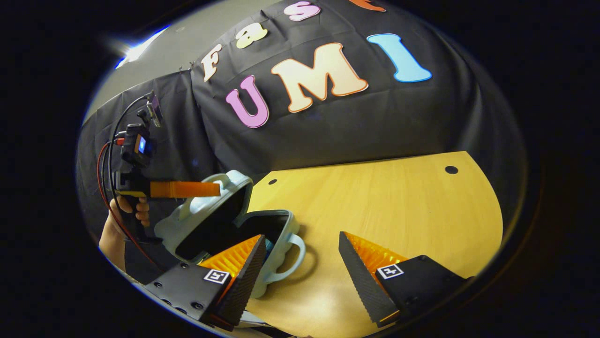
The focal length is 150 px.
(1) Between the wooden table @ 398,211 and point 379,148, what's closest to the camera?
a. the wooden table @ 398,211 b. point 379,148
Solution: a.
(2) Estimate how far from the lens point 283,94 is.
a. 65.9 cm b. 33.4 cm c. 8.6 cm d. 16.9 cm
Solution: a.
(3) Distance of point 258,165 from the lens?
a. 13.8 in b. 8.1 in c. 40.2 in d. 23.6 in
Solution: c.
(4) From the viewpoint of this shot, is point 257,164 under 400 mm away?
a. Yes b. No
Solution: b.
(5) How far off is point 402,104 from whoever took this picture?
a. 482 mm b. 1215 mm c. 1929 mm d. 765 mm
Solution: a.
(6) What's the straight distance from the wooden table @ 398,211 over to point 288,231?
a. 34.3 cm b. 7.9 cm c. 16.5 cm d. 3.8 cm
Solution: a.
